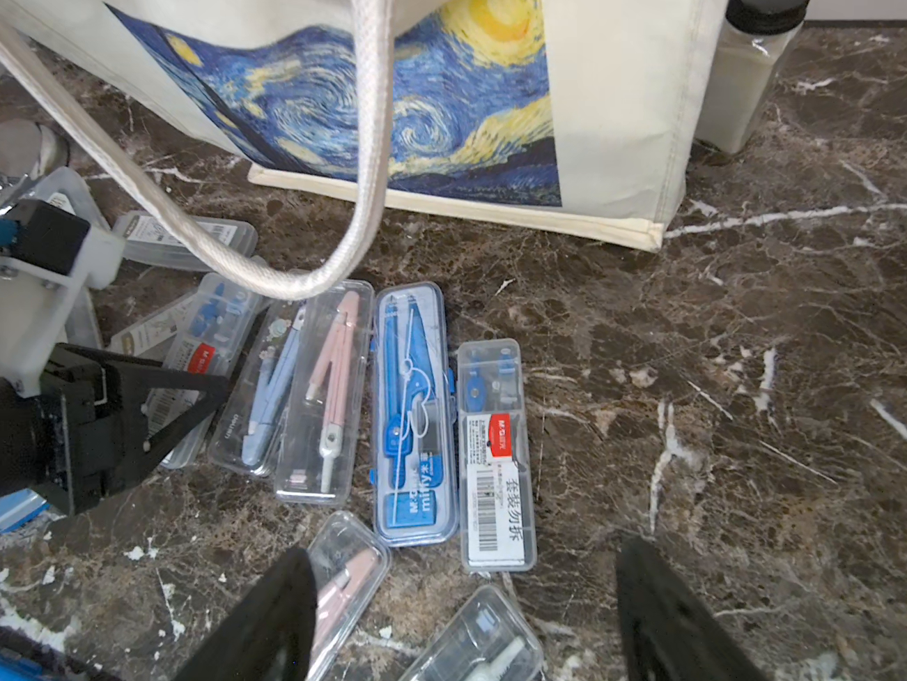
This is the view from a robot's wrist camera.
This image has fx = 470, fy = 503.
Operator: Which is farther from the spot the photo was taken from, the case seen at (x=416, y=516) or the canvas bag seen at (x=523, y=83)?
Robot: case
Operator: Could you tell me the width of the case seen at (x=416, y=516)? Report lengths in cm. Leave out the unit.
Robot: 5.2
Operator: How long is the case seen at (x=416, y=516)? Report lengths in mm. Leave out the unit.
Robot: 155
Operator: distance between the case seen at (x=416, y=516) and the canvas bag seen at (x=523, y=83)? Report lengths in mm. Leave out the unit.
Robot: 223
